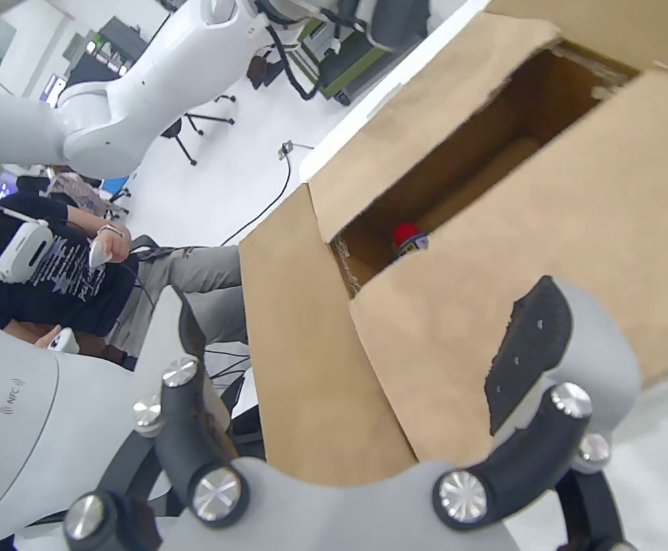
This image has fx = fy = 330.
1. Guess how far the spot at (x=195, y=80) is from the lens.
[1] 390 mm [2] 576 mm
[1] 390 mm
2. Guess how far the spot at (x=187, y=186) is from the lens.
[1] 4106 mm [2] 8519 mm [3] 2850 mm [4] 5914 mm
[3] 2850 mm
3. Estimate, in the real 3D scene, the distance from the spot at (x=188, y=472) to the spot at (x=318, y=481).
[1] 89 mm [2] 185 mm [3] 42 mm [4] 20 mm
[2] 185 mm
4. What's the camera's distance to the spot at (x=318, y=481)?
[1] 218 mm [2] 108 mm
[1] 218 mm
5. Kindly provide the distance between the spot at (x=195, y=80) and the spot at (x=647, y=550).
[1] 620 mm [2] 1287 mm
[1] 620 mm
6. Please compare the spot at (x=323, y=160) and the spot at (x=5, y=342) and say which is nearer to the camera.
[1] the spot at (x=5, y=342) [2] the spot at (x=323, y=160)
[1] the spot at (x=5, y=342)
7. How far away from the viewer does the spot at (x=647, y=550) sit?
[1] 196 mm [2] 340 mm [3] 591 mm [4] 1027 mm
[1] 196 mm
